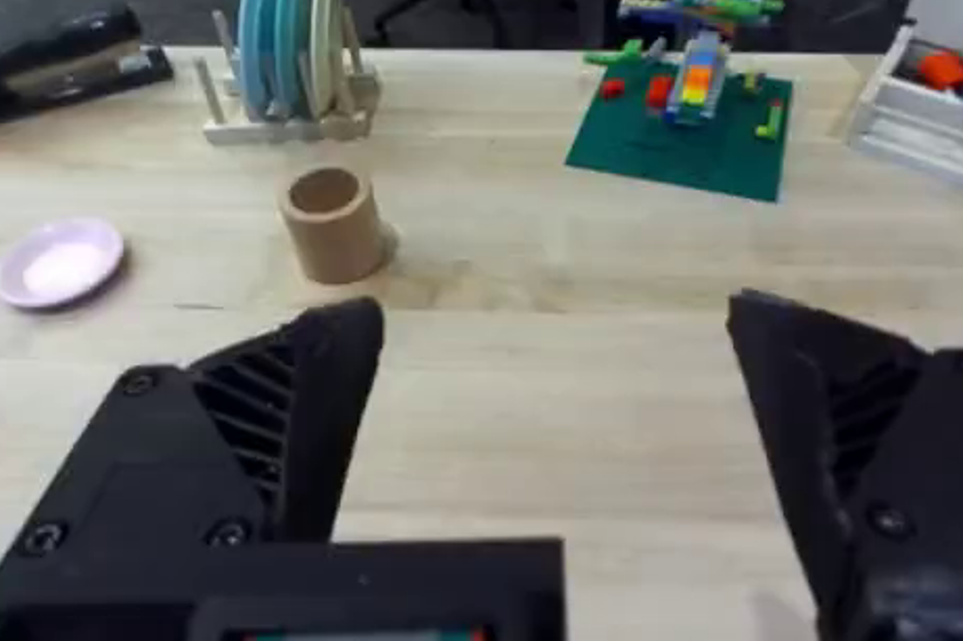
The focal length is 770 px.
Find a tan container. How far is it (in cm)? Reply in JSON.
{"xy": [326, 222], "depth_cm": 46.3}
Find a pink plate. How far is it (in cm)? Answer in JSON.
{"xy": [59, 264], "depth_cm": 51.1}
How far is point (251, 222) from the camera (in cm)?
54.5
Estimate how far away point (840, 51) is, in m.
2.261
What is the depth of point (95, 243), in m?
0.522
